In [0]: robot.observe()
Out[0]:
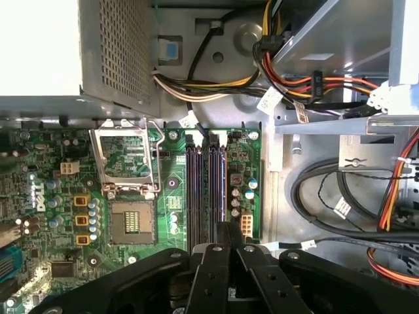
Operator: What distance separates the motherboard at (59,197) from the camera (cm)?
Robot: 23.5 cm.
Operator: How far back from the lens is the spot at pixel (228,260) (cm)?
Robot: 10.6 cm.
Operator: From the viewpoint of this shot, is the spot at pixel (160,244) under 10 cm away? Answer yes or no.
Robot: No.
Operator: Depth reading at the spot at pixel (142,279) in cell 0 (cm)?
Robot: 9.3 cm.
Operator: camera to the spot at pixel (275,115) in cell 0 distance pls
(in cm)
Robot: 23.7 cm.
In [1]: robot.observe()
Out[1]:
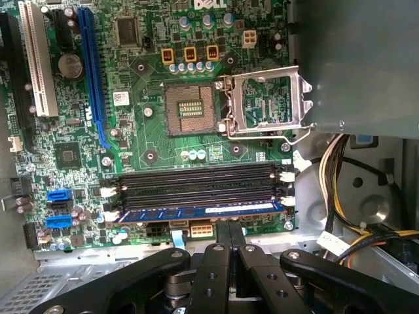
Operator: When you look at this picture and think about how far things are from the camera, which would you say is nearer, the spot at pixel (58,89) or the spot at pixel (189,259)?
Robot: The spot at pixel (189,259).
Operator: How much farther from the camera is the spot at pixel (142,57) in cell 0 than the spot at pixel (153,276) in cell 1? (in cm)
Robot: 7.8 cm.
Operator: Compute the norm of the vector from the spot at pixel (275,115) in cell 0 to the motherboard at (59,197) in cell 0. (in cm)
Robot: 21.1 cm.
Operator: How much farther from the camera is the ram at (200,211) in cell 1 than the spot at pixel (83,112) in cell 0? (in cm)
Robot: 4.4 cm.
